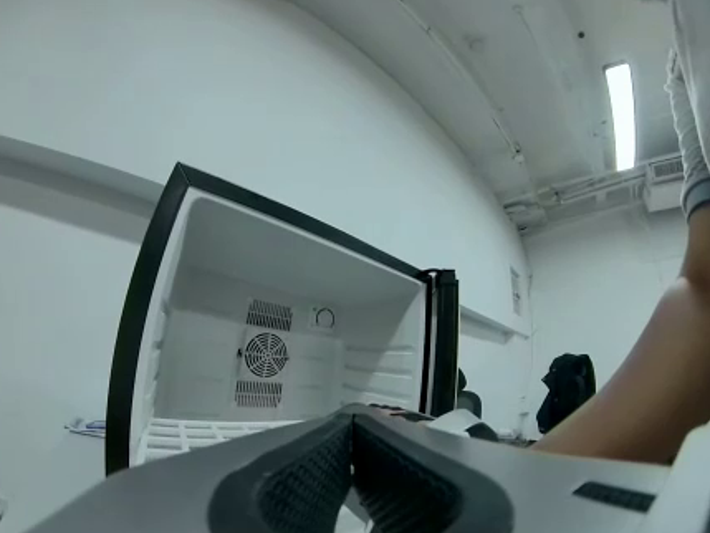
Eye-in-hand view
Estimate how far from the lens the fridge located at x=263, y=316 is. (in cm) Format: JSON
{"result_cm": 45.6}
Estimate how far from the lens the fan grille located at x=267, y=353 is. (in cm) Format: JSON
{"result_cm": 44.7}
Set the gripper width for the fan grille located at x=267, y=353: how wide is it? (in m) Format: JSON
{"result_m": 0.080}
